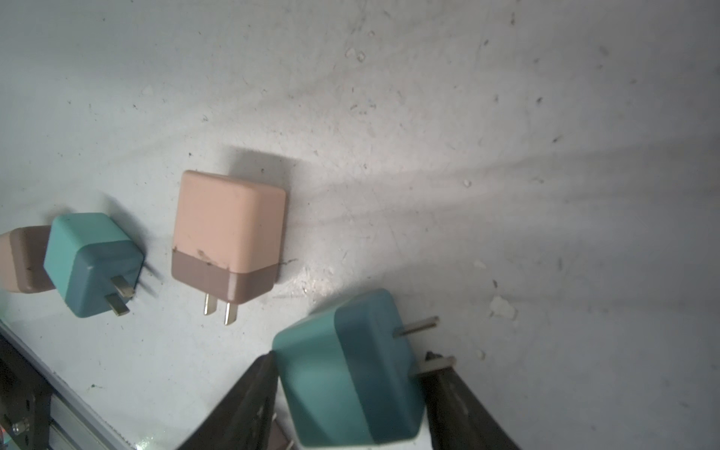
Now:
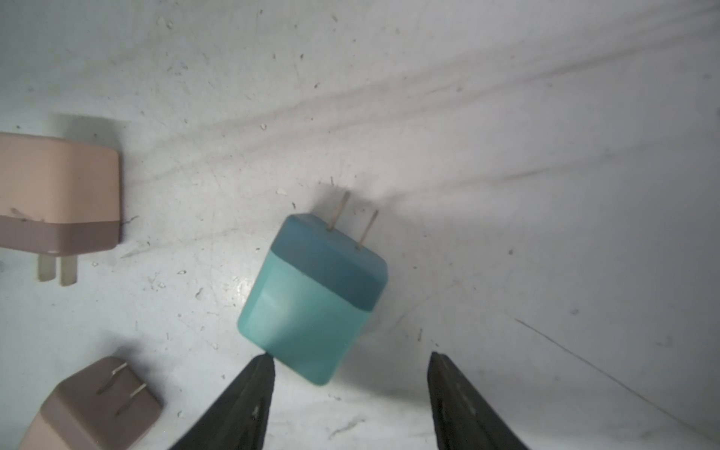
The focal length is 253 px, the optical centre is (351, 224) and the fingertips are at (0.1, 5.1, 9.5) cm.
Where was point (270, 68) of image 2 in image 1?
[489, 113]
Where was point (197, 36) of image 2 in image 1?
[393, 71]
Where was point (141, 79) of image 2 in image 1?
[319, 116]
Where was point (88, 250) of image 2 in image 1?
[255, 295]
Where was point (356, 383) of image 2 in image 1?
out of view
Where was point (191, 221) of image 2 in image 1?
[356, 276]
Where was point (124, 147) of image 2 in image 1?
[291, 186]
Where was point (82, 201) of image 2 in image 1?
[258, 249]
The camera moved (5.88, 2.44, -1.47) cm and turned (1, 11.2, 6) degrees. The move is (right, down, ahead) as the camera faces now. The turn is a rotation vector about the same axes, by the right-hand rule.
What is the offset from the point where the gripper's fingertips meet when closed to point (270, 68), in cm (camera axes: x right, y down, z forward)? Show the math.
In image 1: (489, 113)
Lens distortion: small
Without the rotation = (489, 113) rotated by (-1, -11.2, -6) degrees = (419, 116)
Parallax in x = 419 − 270 = 149 px
Pixels from centre = 419 − 351 = 68 px
Depth = (focal length × move right − pixels from centre × move ahead) ÷ parallax = (253 × 5.88 − 68 × (-1.47)) ÷ 149 = (1487.64 − (-99.96)) ÷ 149 = 1587.6 ÷ 149 = 10.7 cm
Right of the camera ≈ -3.4 cm
Down from the camera ≈ -6.2 cm
Offset = (right, down, depth) − fingertips = (-3.4, -6.2, 10.7) − (0.1, 5.1, 9.5) = (-3.5, -11.3, 1.2) cm
Between the fingers? no
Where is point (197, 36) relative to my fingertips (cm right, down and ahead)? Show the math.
In image 1: (393, 71)
Lens distortion: small
Without the rotation = (393, 71) rotated by (-1, -11.2, -6) degrees = (327, 77)
Parallax in x = 327 − 197 = 130 px
Pixels from centre = 327 − 351 = -24 px
Depth = (focal length × move right − pixels from centre × move ahead) ÷ parallax = (253 × 5.88 − (-24) × (-1.47)) ÷ 130 = (1487.64 − 35.28) ÷ 130 = 1452.36 ÷ 130 = 11.2 cm
Right of the camera ≈ -6.9 cm
Down from the camera ≈ -7.8 cm
Offset = (right, down, depth) − fingertips = (-6.9, -7.8, 11.2) − (0.1, 5.1, 9.5) = (-7.0, -12.9, 1.7) cm
Between the fingers? no
